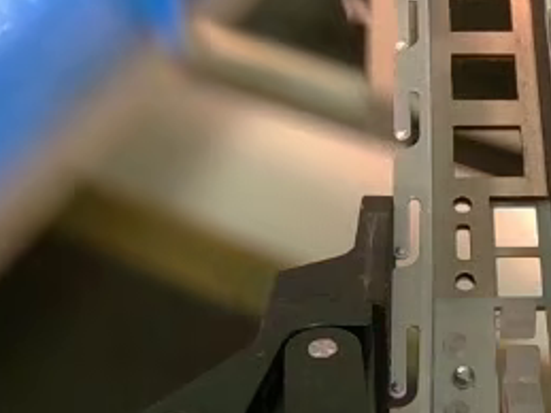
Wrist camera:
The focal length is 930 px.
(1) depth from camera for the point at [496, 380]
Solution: 139 millimetres
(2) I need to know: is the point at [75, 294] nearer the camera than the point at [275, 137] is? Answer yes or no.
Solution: Yes
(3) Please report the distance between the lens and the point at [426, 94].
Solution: 168 millimetres
